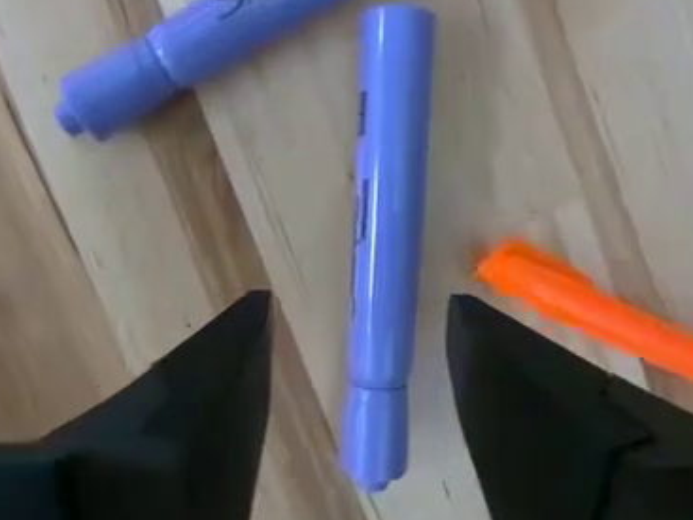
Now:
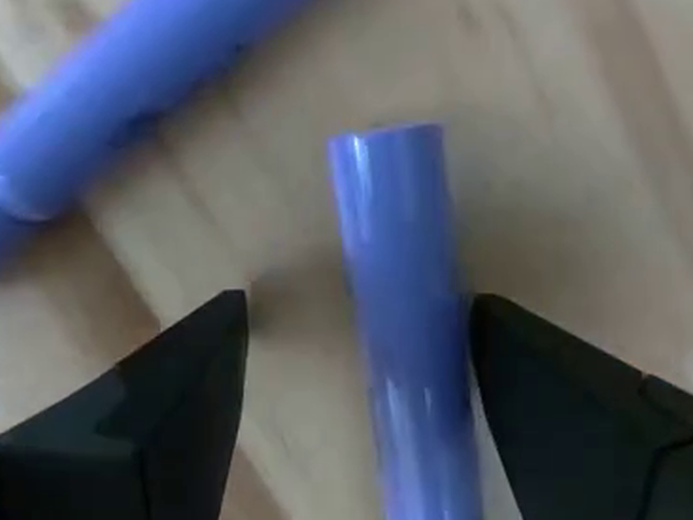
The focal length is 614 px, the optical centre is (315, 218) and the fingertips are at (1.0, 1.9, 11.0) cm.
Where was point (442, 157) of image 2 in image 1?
[433, 40]
